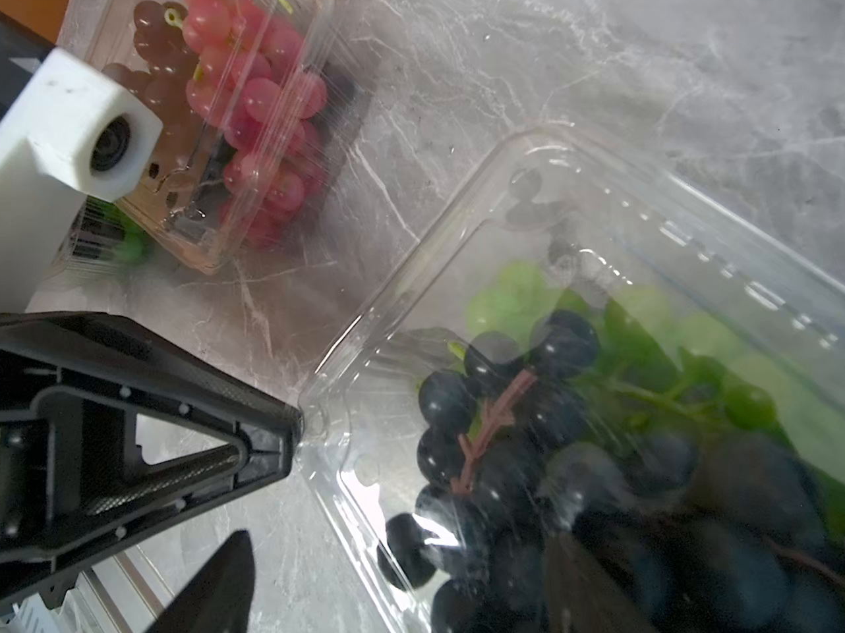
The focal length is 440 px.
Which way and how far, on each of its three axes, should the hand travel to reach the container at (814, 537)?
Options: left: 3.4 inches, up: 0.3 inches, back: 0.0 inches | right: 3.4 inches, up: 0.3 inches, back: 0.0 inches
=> right: 3.4 inches, up: 0.3 inches, back: 0.0 inches
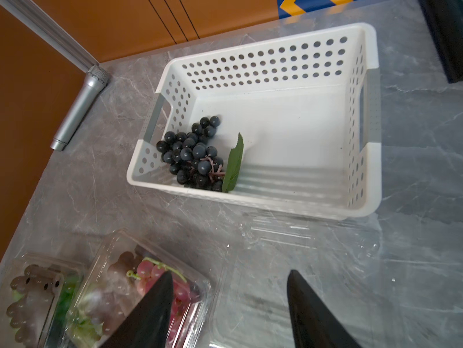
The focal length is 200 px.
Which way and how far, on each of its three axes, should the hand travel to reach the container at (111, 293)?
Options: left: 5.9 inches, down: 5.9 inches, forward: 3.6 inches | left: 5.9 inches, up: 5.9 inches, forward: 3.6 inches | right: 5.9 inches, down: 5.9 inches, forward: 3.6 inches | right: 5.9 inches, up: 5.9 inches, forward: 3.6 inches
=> left: 5.9 inches, down: 5.9 inches, forward: 3.6 inches
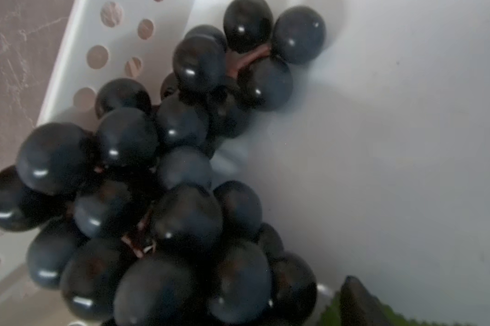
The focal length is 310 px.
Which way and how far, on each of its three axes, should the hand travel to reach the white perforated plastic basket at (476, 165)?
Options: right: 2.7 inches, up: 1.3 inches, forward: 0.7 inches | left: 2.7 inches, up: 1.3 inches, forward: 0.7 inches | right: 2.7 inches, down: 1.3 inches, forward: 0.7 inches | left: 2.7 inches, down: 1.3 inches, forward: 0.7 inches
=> right: 2.7 inches, up: 1.3 inches, forward: 0.7 inches
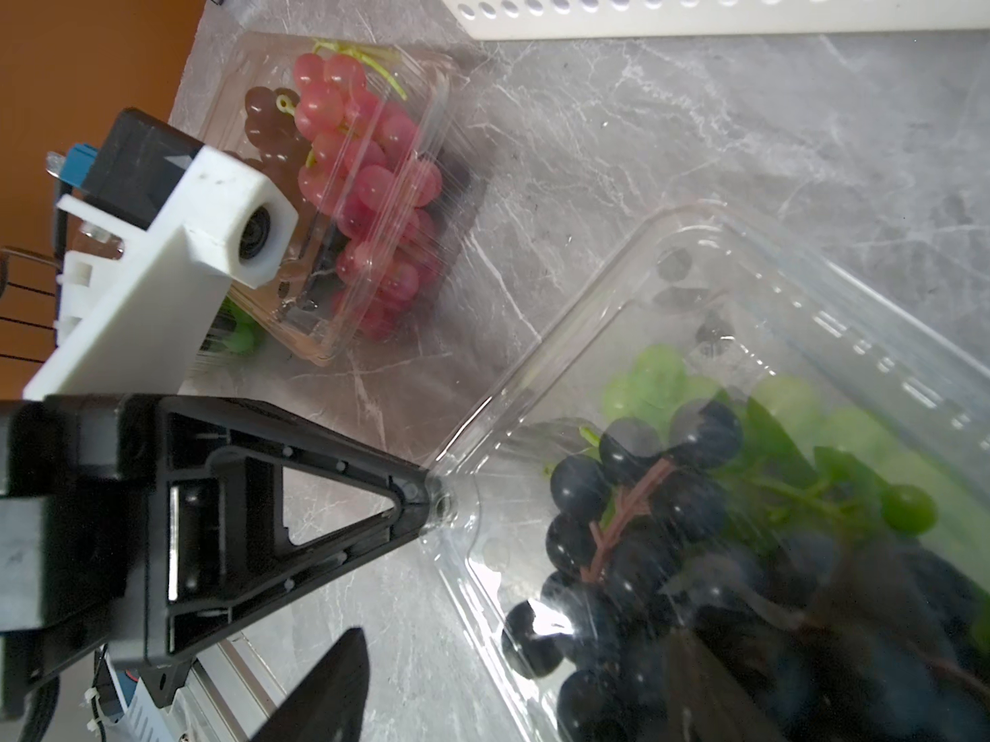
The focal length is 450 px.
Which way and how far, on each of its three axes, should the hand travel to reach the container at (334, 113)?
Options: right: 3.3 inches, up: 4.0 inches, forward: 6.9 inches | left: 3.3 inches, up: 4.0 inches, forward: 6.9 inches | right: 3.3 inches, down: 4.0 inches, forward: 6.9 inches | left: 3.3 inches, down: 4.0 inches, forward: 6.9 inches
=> left: 3.3 inches, up: 4.0 inches, forward: 6.9 inches
